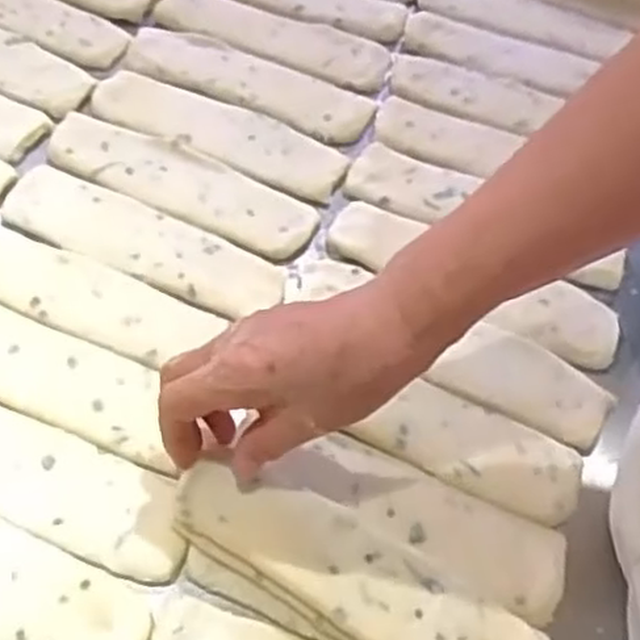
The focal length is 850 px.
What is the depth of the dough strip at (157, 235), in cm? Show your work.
Edge pixels: (12, 187), (277, 301)
True size ≈ 19.7 cm
Size in pixels = √((277 − 12)² + (301 − 187)²) = 288 px
Distance = focal length × true size / size in pixels = 850 × 19.7 / 288 = 58.1 cm
